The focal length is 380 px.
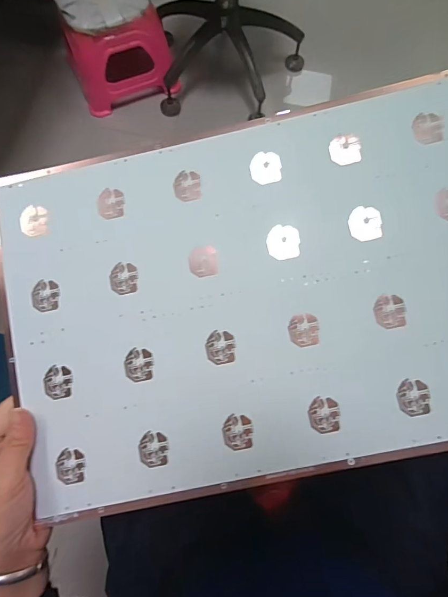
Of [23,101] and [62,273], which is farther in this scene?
[23,101]

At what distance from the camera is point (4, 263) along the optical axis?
0.33 meters

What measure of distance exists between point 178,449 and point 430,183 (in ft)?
0.98

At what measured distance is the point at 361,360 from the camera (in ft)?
0.97

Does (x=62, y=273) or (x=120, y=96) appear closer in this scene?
(x=62, y=273)

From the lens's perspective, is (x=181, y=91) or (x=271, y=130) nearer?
(x=271, y=130)

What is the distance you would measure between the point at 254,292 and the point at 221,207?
78 millimetres

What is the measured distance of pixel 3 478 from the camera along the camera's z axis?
11.48 inches

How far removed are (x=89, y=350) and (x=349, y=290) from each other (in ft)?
0.72

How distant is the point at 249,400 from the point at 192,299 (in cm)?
9.5

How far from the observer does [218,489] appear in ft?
0.99

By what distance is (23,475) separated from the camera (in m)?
0.30

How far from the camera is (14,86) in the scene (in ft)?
3.39

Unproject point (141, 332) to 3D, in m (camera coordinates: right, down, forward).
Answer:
(-0.069, 0.028, 0.318)

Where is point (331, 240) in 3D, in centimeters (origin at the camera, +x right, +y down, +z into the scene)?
(8.8, -4.8, 30.4)

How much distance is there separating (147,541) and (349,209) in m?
0.39

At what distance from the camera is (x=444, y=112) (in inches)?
11.76

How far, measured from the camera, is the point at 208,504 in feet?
1.31

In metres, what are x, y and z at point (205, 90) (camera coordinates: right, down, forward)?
(-0.052, -0.601, 1.060)

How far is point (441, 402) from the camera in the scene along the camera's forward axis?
0.28 metres

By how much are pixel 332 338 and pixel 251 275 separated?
3.30 inches
